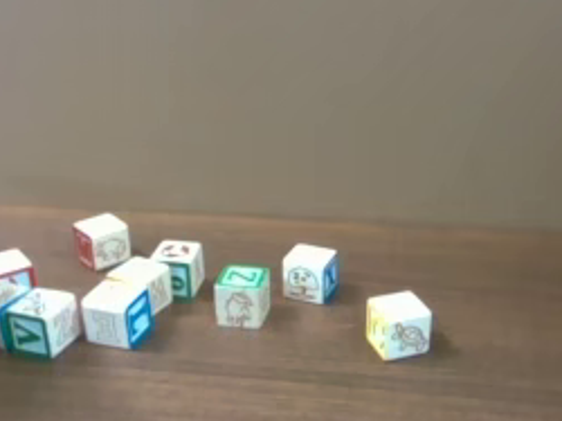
In a horizontally mirrored copy of this shot, the pale wooden cube at pixel (x=311, y=262) sits on which side of the small pale cube at pixel (x=401, y=318), right or left?
Answer: right
Suppose a light puff of air blows the small pale cube at pixel (x=401, y=318) slightly toward the camera's right. Do the small pale cube at pixel (x=401, y=318) and the pale wooden cube at pixel (x=311, y=262) end up closer together or further apart?
Answer: further apart
